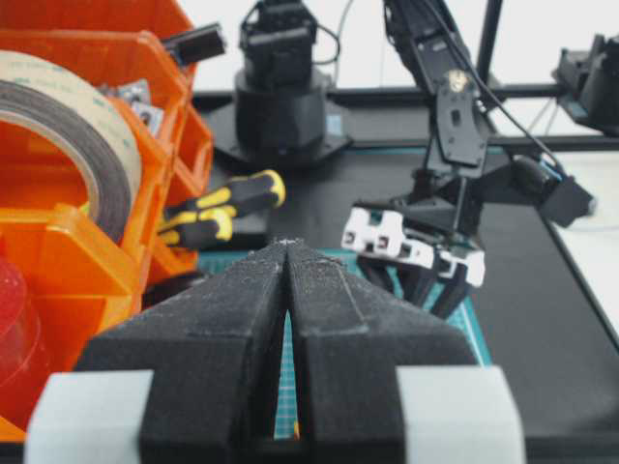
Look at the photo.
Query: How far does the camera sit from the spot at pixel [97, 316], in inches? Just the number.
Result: 10.7
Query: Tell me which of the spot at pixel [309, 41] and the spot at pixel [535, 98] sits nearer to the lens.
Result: spot at pixel [309, 41]
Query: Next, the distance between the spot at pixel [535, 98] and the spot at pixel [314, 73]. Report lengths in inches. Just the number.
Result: 15.8
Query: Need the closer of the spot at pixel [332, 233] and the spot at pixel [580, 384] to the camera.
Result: spot at pixel [580, 384]
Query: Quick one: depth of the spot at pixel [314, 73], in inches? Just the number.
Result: 32.1
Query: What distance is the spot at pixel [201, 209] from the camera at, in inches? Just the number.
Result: 17.5
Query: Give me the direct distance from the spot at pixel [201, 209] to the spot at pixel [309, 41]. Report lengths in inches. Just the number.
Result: 14.5
